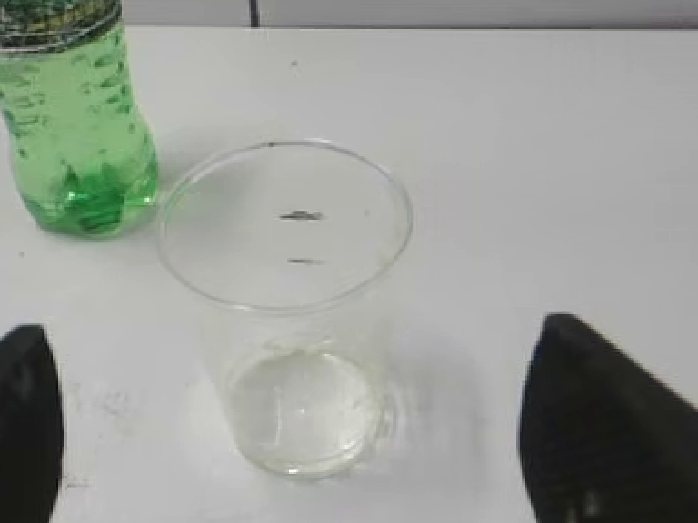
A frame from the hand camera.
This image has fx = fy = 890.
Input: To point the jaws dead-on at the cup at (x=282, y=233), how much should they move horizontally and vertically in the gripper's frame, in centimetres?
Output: The gripper should go 0.1cm left and 5.7cm down.
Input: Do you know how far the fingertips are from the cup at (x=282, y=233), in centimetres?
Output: The fingertips are 17.8cm from the cup at (x=282, y=233).
